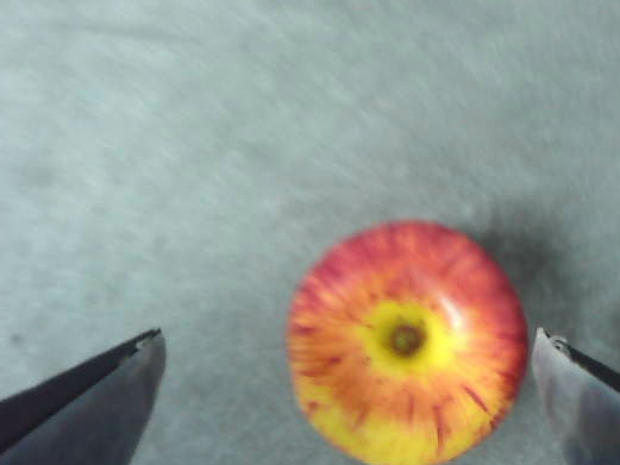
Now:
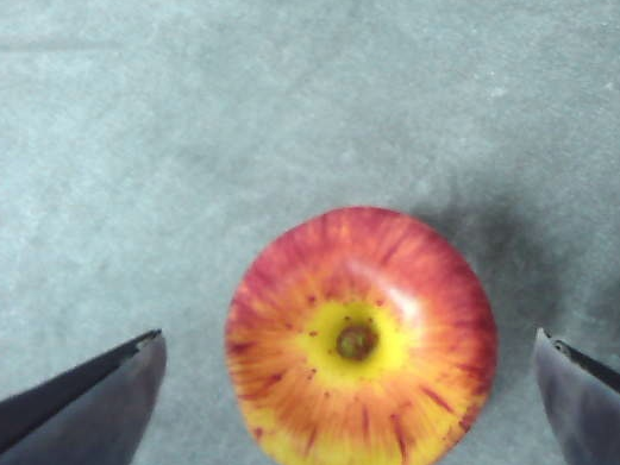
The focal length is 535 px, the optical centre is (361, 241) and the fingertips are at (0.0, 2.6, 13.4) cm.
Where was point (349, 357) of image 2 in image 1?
[400, 351]
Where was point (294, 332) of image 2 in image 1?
[355, 323]
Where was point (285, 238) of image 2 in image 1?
[355, 240]
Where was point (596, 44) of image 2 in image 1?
out of view
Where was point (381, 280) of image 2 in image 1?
[438, 288]
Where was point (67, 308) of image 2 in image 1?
[120, 275]
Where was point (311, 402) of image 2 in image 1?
[364, 385]
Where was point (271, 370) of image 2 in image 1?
[332, 353]
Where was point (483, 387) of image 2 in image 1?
[513, 393]
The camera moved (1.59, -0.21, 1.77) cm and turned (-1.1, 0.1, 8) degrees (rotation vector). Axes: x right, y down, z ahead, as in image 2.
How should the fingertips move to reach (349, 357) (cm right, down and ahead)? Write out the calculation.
In image 1: (400, 351)
Lens distortion: small
Corrected for the turn = (400, 351) rotated by (1.1, -0.1, -8) degrees = (413, 334)
Disparity in x = 413 - 349 = 64 px
Pixels from centre = 413 - 361 = 52 px
Depth = (focal length × move right - pixels from centre × move ahead) / disparity = (535 × 1.59 - 52 × 1.77) / 64 = (850.65 - 92.04) / 64 = 758.61 / 64 = 11.9 cm
Right of the camera = (x - centre x) × depth / focal length = (349 - 361) × 11.9 / 535 = -0.3 cm
Down from the camera = (y - centre y) × depth / focal length = (357 - 241) × 11.9 / 535 = 2.6 cm
From the fingertips = (right, down, depth) - fingertips = (-0.3, 2.6, 11.9) - (0.0, 2.6, 13.4) = (-0.3, 0.0, -1.5) cm
If I closed now, would that point be between the fingertips? yes
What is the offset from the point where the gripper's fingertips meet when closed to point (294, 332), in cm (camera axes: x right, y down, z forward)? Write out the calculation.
In image 1: (355, 323)
Lens distortion: small
Corrected for the turn = (355, 323) rotated by (1.1, -0.1, -8) degrees = (365, 313)
Disparity in x = 365 - 294 = 71 px
Pixels from centre = 365 - 361 = 4 px
Depth = (focal length × move right - pixels from centre × move ahead) / disparity = (535 × 1.59 - 4 × 1.77) / 71 = (850.65 - 7.08) / 71 = 843.57 / 71 = 11.9 cm
Right of the camera = (x - centre x) × depth / focal length = (294 - 361) × 11.9 / 535 = -1.5 cm
Down from the camera = (y - centre y) × depth / focal length = (332 - 241) × 11.9 / 535 = 2.0 cm
From the fingertips = (right, down, depth) - fingertips = (-1.5, 2.0, 11.9) - (0.0, 2.6, 13.4) = (-1.5, -0.6, -1.5) cm
If I closed now, would that point be between the fingertips? maybe
